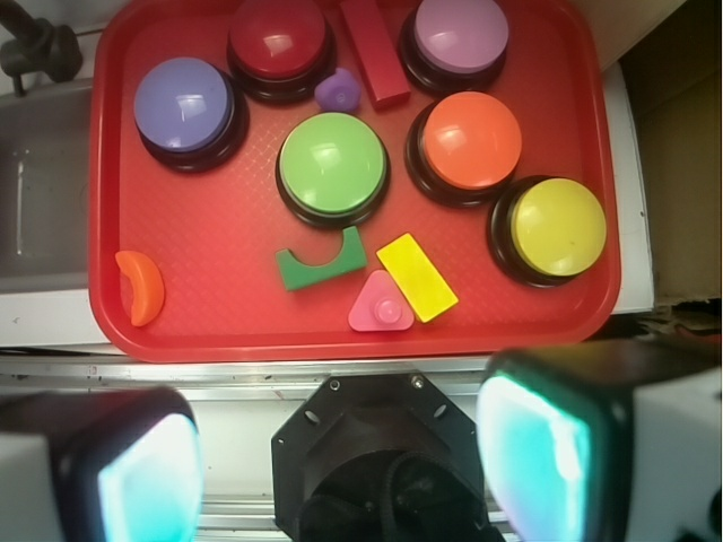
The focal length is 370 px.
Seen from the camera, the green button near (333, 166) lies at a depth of 26 cm.
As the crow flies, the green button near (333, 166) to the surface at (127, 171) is 17 cm.
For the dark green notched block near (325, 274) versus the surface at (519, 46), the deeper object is the surface at (519, 46).
